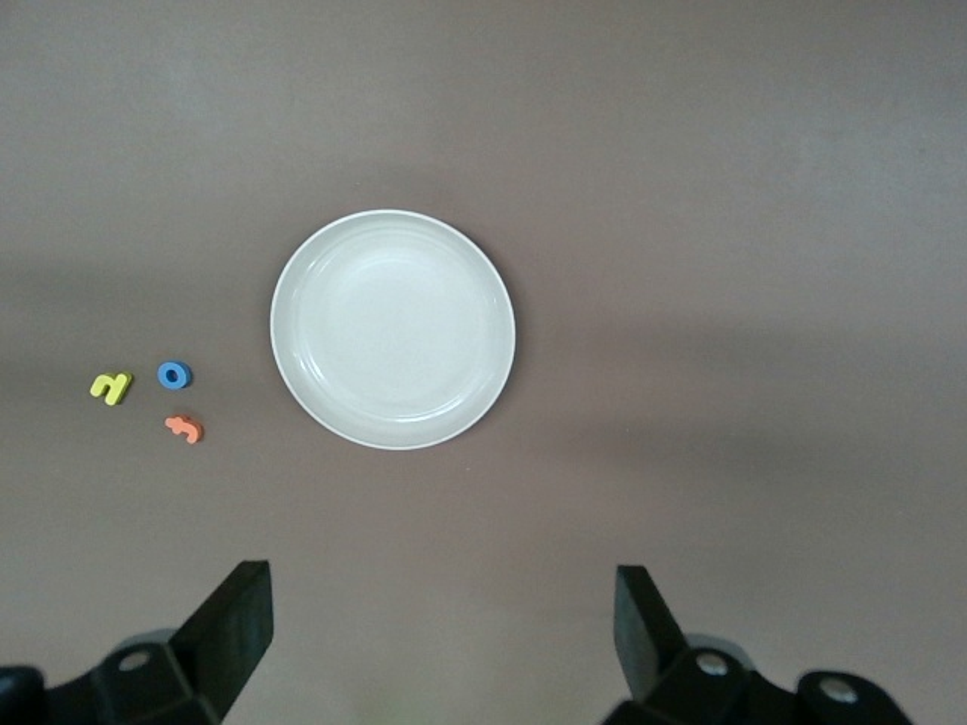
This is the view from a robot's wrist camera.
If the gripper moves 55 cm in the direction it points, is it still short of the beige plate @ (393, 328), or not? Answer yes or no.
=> No
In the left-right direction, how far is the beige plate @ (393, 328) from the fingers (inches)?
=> left 2.5
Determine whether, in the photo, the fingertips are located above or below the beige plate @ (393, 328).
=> Below
